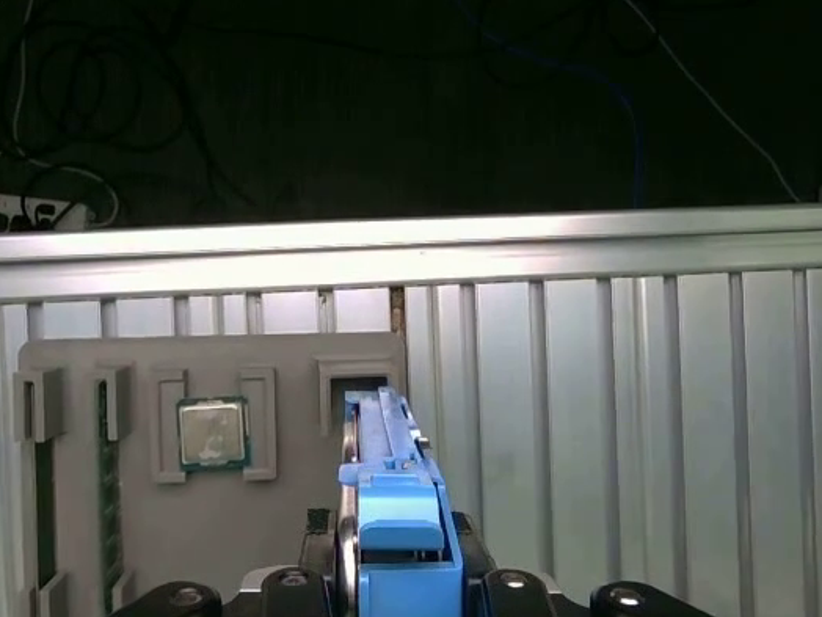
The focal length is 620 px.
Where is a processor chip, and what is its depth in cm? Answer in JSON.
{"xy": [212, 434], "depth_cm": 32.2}
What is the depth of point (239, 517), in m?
0.33
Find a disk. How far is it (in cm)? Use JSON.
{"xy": [397, 511], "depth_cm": 12.8}
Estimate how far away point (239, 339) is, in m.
0.33
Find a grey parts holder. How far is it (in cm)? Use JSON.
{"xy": [281, 363], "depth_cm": 33.3}
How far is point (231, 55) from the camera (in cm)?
115.3
